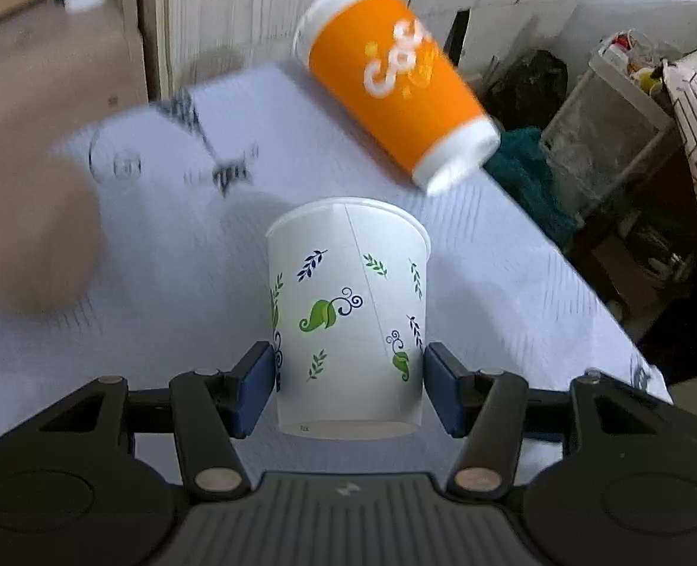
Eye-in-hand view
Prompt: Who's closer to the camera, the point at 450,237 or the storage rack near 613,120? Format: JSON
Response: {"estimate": "point at 450,237"}

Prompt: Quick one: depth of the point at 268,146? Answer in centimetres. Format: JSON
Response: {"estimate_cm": 26.2}

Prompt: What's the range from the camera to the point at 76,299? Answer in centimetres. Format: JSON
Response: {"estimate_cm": 18.5}

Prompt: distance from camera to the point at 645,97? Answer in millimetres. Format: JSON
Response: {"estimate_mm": 681}

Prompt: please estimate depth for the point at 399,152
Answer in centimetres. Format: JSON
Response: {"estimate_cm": 25.4}

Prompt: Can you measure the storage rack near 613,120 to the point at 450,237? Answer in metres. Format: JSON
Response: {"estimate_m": 0.787}

